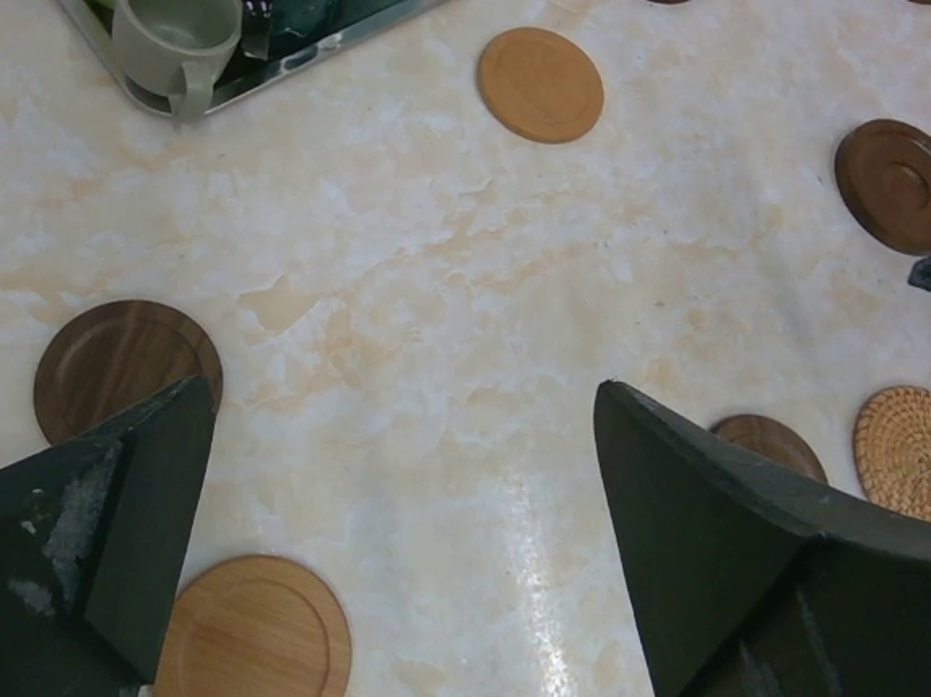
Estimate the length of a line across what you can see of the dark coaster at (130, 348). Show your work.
Actual span ≈ 8.6 cm
Edges: (34, 384), (212, 346)
Span in pixels = √((212 - 34)² + (384 - 346)²) = 182 px
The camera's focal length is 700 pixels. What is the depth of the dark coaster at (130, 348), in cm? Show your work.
Depth = focal length × actual span / span in pixels = 700 × 8.6 / 182 = 33.1 cm
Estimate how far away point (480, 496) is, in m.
0.375
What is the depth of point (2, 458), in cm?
33.1
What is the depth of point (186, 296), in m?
0.376
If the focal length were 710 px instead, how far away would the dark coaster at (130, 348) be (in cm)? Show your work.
Depth = focal length × actual span / span in pixels = 710 × 8.6 / 182 = 33.5 cm
